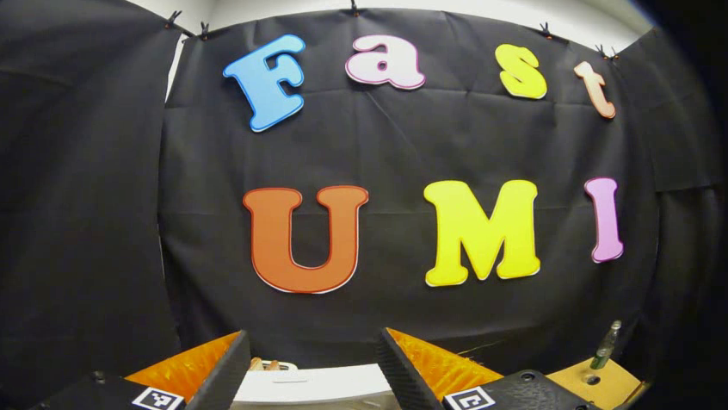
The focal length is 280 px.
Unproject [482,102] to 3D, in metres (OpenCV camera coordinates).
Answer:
(0.334, -0.315, 0.661)

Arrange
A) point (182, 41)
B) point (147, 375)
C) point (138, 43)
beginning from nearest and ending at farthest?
point (147, 375) → point (138, 43) → point (182, 41)

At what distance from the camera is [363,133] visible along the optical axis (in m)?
0.665

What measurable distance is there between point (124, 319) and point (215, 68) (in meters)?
0.850

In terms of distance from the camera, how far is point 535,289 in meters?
0.619

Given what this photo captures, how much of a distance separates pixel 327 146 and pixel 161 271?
0.584m

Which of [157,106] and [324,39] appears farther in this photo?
[324,39]

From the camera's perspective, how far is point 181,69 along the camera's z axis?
0.644 metres

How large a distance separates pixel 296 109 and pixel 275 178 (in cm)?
21.6

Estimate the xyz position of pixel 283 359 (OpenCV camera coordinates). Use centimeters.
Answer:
(-19.6, 46.1, 59.1)

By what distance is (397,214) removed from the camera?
2.133 feet

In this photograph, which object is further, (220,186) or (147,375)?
(220,186)

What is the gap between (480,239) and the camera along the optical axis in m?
0.637

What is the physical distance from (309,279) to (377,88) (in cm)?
58.4

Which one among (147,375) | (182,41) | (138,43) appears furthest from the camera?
(182,41)

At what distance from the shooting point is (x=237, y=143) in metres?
0.654

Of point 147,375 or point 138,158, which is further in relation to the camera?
point 138,158

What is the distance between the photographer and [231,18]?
0.678 meters

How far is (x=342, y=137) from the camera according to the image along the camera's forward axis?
0.664 meters

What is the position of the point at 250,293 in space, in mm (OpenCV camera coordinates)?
(-278, 252, 613)

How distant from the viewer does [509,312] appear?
0.610 metres

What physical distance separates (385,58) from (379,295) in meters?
0.715

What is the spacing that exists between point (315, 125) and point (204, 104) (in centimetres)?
34.9
